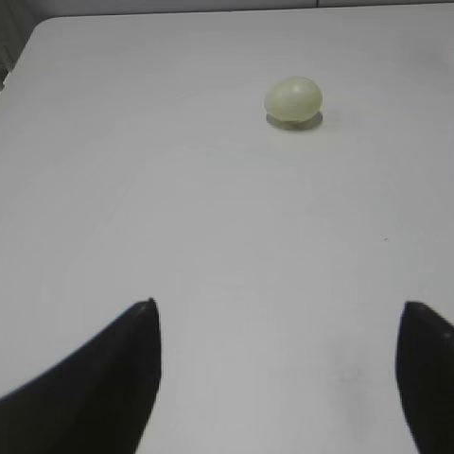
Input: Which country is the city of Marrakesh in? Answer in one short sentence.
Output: Marrakesh is in Morocco.
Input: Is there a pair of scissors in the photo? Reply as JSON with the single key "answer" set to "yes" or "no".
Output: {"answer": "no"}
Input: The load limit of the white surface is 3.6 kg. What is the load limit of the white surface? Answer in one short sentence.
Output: The load limit of the white surface is 3.6 kg.
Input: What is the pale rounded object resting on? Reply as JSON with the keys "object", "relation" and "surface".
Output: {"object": "pale rounded object", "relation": "on", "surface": "white surface"}
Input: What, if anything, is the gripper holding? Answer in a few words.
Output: Nothing
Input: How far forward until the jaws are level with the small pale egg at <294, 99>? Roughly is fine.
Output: Around 363 millimetres to go.
